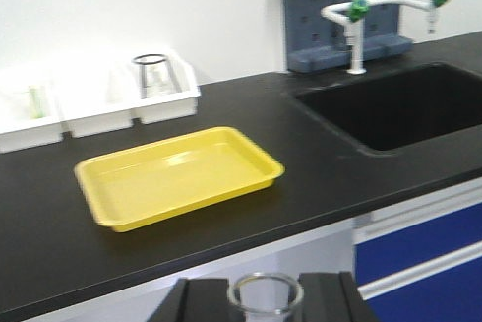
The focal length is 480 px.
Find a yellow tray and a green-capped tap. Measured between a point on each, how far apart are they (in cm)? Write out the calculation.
Yellow tray: at (138, 186), depth: about 91.1 cm
Green-capped tap: at (358, 9), depth: about 110.2 cm
Offset across the image: about 60.4 cm
Depth offset = 110.2 - 91.1 = 19.1 cm
Straight-line distance = sqrt(offset across the image^2 + depth offset^2) = sqrt(60.4^2 + 19.1^2) = 63.3 cm
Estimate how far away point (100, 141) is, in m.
1.100
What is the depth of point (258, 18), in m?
1.385
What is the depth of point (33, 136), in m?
1.077
